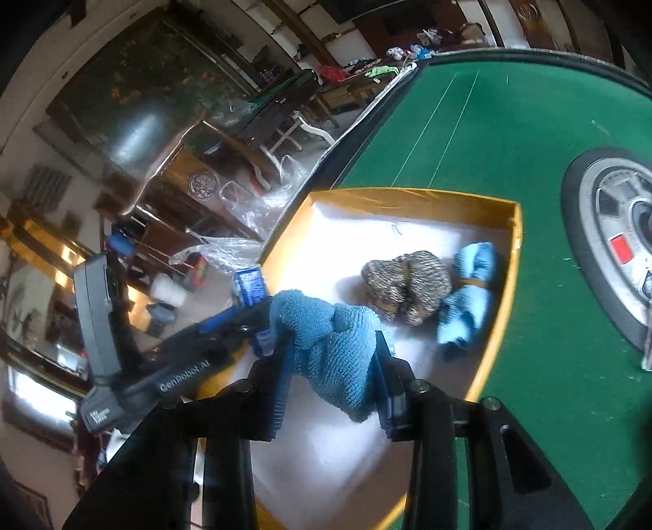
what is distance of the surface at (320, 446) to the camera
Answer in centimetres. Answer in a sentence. The camera depth at the surface at (320, 446) is 16.7 centimetres.
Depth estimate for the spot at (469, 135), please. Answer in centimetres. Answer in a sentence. From the viewpoint of this photo, the spot at (469, 135) is 23.0 centimetres away.
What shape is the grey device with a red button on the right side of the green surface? round
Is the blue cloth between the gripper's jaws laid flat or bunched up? bunched up
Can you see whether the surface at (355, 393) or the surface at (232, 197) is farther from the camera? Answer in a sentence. Measured from the camera, the farther of the surface at (355, 393) and the surface at (232, 197) is the surface at (232, 197).
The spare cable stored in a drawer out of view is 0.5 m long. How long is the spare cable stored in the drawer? 0.5 m
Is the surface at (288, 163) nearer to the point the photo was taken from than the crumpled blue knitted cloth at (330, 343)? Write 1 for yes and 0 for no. 0
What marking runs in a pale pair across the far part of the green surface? lines
